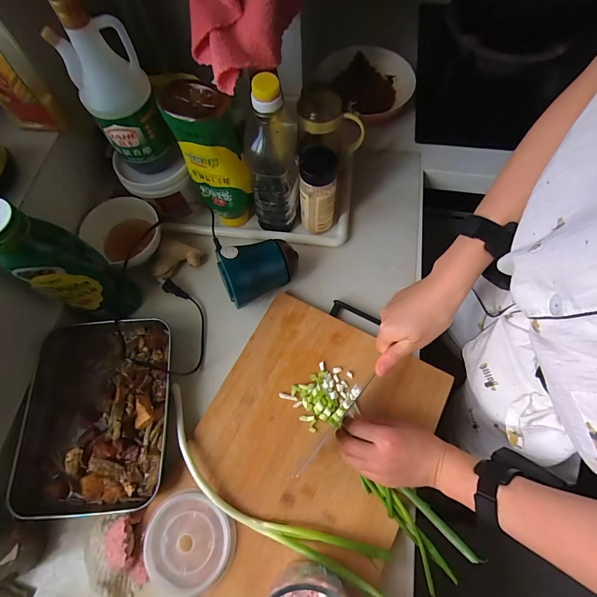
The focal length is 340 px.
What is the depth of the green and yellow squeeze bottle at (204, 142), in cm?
51.7
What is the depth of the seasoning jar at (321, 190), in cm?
55.3
